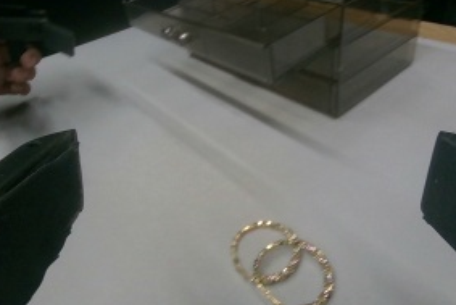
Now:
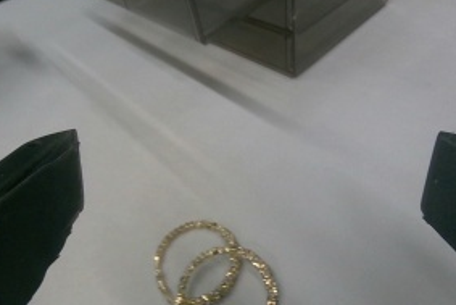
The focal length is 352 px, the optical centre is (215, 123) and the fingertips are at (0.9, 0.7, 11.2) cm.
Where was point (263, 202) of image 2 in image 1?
[316, 210]
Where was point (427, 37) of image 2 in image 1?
[448, 92]
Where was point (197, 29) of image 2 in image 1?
[271, 74]
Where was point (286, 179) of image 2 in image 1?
[334, 195]
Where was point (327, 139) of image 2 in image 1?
[367, 166]
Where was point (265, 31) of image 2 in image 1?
[313, 80]
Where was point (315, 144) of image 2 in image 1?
[356, 169]
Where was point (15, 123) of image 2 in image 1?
[99, 142]
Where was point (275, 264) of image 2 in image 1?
[329, 256]
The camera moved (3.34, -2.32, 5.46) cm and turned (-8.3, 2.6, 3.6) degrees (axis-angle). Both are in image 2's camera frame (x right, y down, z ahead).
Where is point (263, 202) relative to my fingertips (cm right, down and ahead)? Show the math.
In image 1: (316, 210)
Lens distortion: small
Without the rotation = (316, 210) rotated by (8.3, -2.6, -3.6) degrees = (300, 151)
Shift in y = 151 - 202 = -51 px
Pixels from centre = 151 - 123 = 28 px
Depth = (focal length * move down - pixels from centre * move ahead) / shift = (352 * (-2.32) - 28 * 5.46) / (-51) = (-816.64 - 152.88) / (-51) = -969.52 / (-51) = 19.0 cm
Right of the camera = (x - centre x) * depth / focal length = (263 - 215) * 19.0 / 352 = 2.6 cm
Down from the camera = (y - centre y) * depth / focal length = (202 - 123) * 19.0 / 352 = 4.3 cm
From the fingertips = (right, down, depth) - fingertips = (2.6, 4.3, 19.0) - (0.9, 0.7, 11.2) = (1.7, 3.6, 7.8) cm
Between the fingers? no
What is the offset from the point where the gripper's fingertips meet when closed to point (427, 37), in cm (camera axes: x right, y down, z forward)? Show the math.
In image 1: (448, 92)
Lens distortion: small, but there's too little parallax to triangulate reliably
Estimated depth ≈ 27.1 cm
Right of the camera ≈ 16.5 cm
Down from the camera ≈ -6.7 cm
From the fingertips = (right, down, depth) - fingertips = (16.5, -6.7, 27.1) - (0.9, 0.7, 11.2) = (15.6, -7.4, 15.9) cm
Between the fingers? no
